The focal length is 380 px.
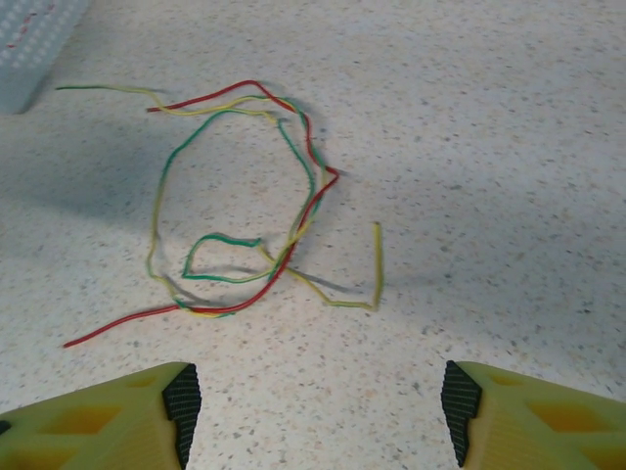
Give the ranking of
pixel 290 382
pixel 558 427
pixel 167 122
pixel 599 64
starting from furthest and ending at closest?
pixel 167 122, pixel 599 64, pixel 290 382, pixel 558 427

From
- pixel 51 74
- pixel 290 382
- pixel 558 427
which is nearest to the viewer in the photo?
pixel 558 427

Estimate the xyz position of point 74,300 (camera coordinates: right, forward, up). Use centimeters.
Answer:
(-18.4, 29.2, -4.7)

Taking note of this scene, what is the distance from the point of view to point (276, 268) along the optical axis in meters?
0.260

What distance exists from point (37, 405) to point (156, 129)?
0.310m

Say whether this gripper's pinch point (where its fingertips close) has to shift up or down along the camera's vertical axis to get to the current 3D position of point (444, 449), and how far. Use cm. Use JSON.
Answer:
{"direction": "down", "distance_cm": 7.7}

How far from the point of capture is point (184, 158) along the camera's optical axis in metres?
0.318

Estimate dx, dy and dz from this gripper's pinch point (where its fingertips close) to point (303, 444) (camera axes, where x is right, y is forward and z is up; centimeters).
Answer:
(-0.8, 12.5, -8.3)

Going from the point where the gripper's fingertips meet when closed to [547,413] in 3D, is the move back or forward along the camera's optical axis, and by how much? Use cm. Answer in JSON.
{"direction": "back", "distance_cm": 2.2}

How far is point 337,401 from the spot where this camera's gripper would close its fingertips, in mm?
143

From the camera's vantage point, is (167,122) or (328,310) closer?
(328,310)

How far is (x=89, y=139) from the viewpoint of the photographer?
1.166 ft

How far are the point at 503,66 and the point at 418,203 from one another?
0.415 ft

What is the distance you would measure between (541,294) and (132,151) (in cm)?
33.2

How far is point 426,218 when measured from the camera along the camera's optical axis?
25.0cm

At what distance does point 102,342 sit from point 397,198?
0.233 m

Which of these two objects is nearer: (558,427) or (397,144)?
(558,427)

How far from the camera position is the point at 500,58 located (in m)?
0.282

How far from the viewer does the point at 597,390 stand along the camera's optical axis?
0.639 feet

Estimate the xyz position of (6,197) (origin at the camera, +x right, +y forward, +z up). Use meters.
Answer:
(-0.287, 0.353, 0.039)

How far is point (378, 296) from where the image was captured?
9.40 inches

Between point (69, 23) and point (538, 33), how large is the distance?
460 millimetres

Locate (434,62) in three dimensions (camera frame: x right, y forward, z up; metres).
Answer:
(0.093, 0.294, 0.137)

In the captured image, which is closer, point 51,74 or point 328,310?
point 328,310

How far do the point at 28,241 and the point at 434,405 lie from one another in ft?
1.131

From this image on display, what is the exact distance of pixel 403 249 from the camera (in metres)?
0.246

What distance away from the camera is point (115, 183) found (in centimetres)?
32.7
